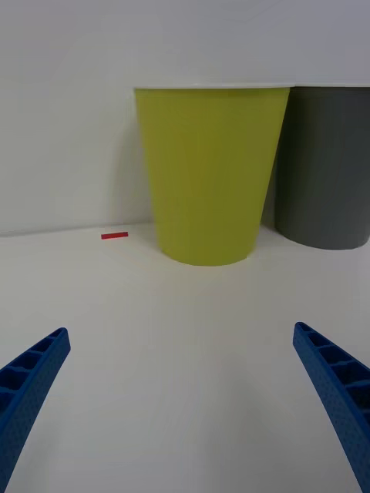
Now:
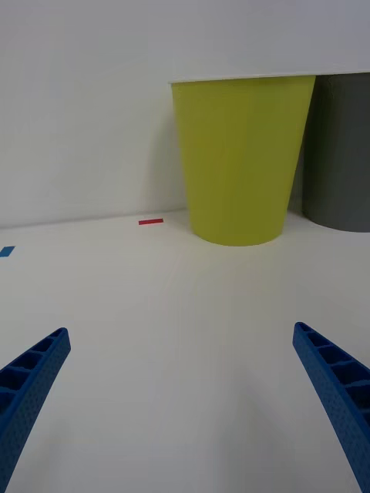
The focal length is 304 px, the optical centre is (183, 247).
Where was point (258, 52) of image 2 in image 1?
[230, 59]
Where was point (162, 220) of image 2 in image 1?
[126, 234]
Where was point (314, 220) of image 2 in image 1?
[286, 236]
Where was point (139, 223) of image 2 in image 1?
[101, 236]
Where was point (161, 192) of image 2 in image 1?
[126, 203]
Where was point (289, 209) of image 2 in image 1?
[261, 225]
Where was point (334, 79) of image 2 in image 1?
[309, 92]
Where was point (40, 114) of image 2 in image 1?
out of view
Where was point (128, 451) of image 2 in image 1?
out of view
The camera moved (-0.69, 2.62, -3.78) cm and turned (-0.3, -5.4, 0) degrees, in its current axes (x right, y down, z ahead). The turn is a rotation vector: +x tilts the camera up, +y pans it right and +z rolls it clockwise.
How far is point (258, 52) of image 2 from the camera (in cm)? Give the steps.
Same point in image 1: (230, 59)
Lens distortion: small
Without the rotation = (230, 59) rotated by (0.3, 5.4, 0) degrees = (260, 53)
Disparity in x = 260 − 258 = 2 px, too small to triangulate
Depth by eye ≈ 49.3 cm
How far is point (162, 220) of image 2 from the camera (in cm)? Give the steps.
Same point in image 1: (126, 234)
Lens distortion: small
Without the rotation = (126, 234) rotated by (0.3, 5.4, 0) degrees = (155, 233)
Disparity in y = 233 − 220 = 13 px
Pixels from centre = 233 − 247 = -14 px
Depth = (focal length × move down − pixels from centre × move ahead) ÷ disparity = (304 × 2.62 − (-14) × (-3.78)) ÷ 13 = (796.48 − 52.92) ÷ 13 = 743.56 ÷ 13 = 57.2 cm
